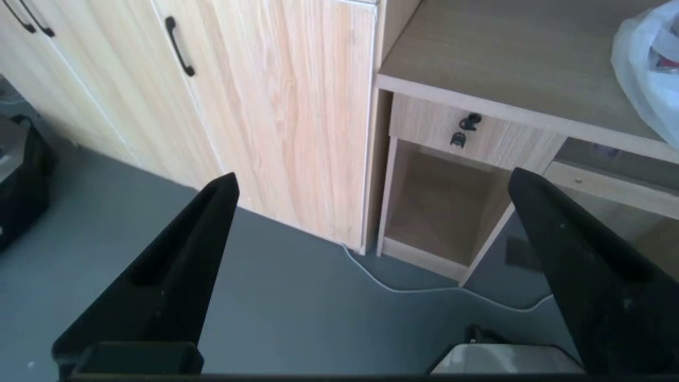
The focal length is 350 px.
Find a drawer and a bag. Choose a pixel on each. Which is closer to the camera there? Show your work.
Drawer: at (507, 144), depth ≈ 61.8 cm
Bag: at (647, 41), depth ≈ 51.0 cm
Compare the depths: 51.0 < 61.8
Answer: bag
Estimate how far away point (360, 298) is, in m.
1.090
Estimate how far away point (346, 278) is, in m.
1.129
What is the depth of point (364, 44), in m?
0.561
